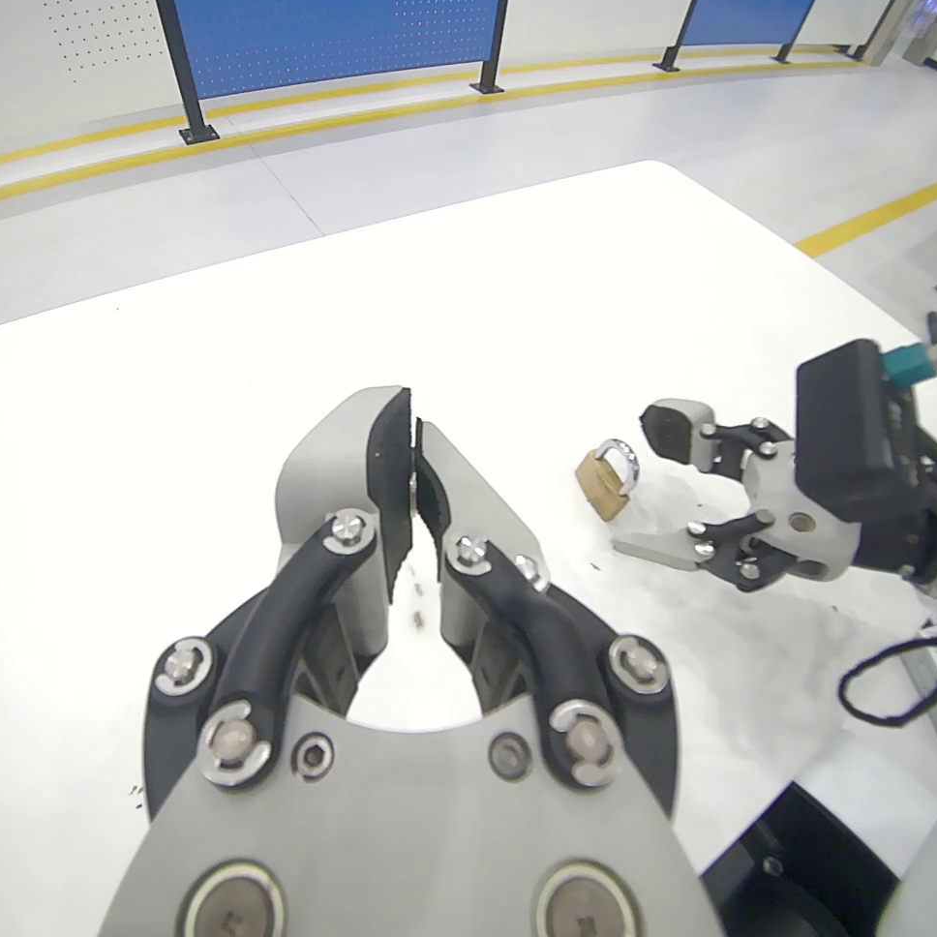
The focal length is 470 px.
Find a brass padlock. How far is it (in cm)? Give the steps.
Pixel: (604, 488)
Endpoints: (592, 451), (629, 500)
Size in the image = sqrt((629 - 592)^2 + (500 - 451)^2) = 61 px
Physical size: about 4.2 cm
Distance from the camera = focal length * physical size / size in the image = 470 * 4.2 / 61 = 32.4 cm
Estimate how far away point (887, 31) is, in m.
3.344
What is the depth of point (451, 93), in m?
2.241
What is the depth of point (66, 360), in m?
0.395
